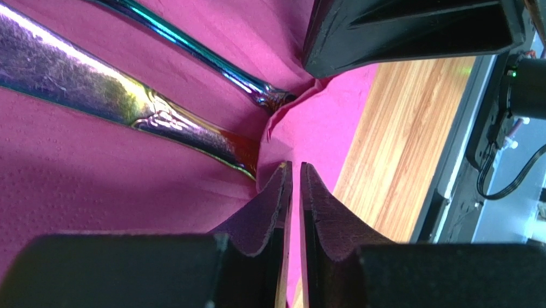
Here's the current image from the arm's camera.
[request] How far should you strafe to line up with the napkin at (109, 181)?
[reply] About 5.8 centimetres to the left, I think.
